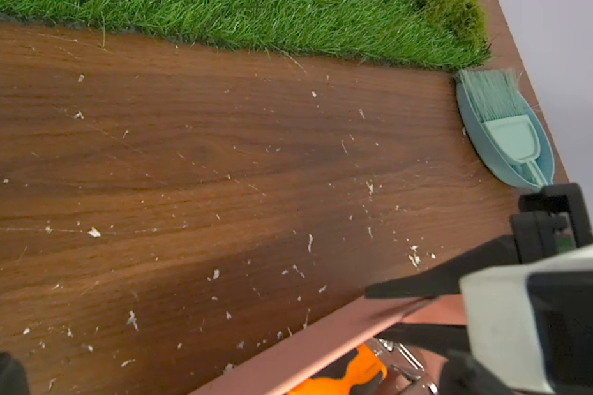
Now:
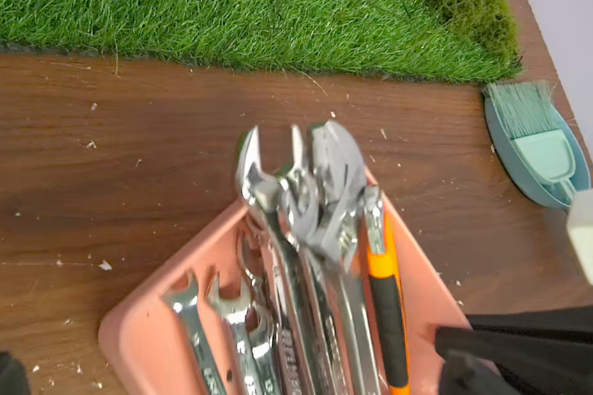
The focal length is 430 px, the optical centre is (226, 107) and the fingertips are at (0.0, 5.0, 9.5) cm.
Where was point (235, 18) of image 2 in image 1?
out of view
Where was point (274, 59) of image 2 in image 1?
[257, 38]
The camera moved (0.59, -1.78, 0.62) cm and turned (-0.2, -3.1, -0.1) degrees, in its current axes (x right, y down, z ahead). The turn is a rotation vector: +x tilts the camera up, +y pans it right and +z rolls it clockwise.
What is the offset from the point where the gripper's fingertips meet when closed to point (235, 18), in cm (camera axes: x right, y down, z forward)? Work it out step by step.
Same point in image 1: out of view, so can't triangulate
Depth by eye ≈ 32.8 cm
Right of the camera ≈ 0.7 cm
Down from the camera ≈ -6.4 cm
From the fingertips = (right, down, depth) - fingertips = (0.7, -6.4, 32.8) - (0.0, 5.0, 9.5) = (0.7, -11.4, 23.3) cm
Is that point where the fingertips would close? no
